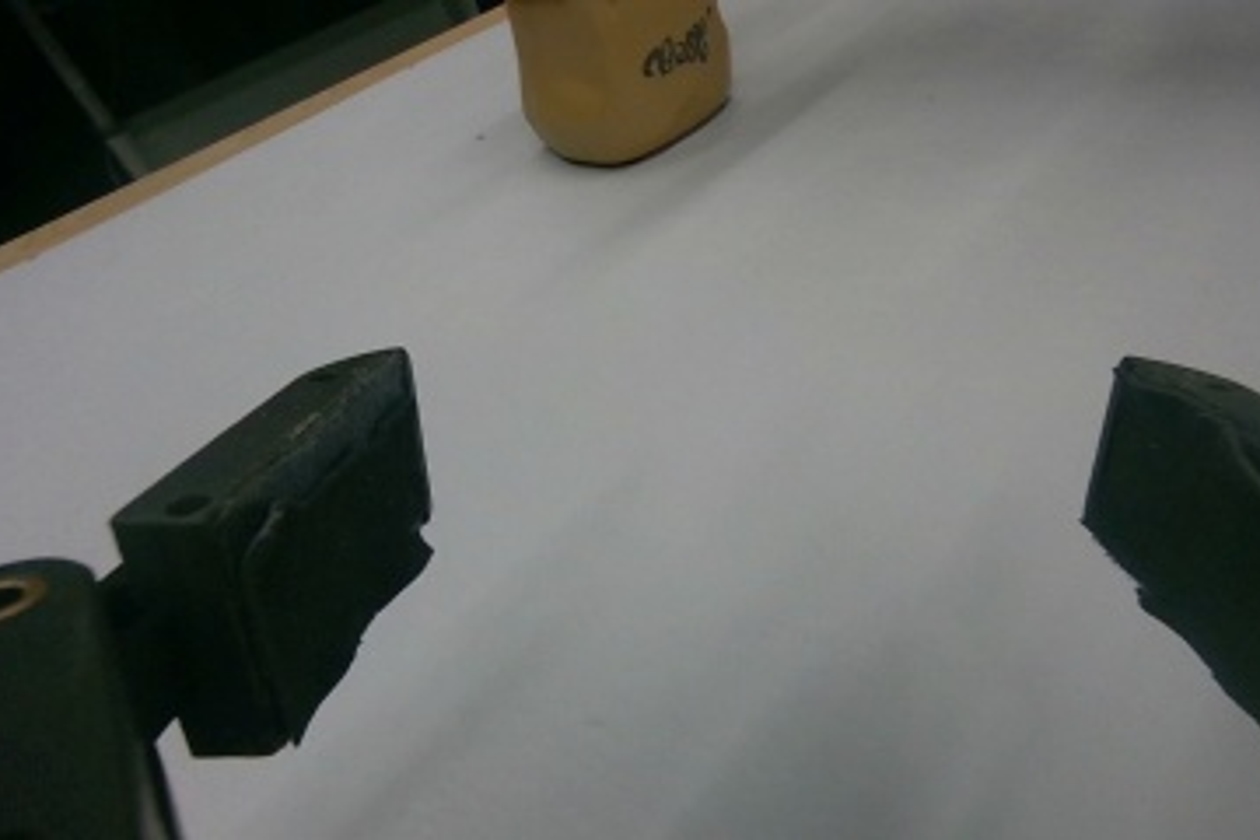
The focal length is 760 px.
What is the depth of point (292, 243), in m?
0.30
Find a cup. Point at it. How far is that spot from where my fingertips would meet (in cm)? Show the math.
Where the fingertips would meet: at (771, 433), depth ≈ 11.2 cm
Cup: at (624, 82), depth ≈ 26.7 cm
Ahead = object depth − fingertip depth = 26.7 − 11.2 = 15.5 cm
Right of the fingertips ≈ -3.8 cm
Down from the fingertips ≈ -12.1 cm
Distance = √(ahead² + right² + down²) = √(15.5² + (-3.8)² + (-12.1)²) = 20.0 cm
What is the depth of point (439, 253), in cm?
27.0
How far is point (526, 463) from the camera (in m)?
0.19
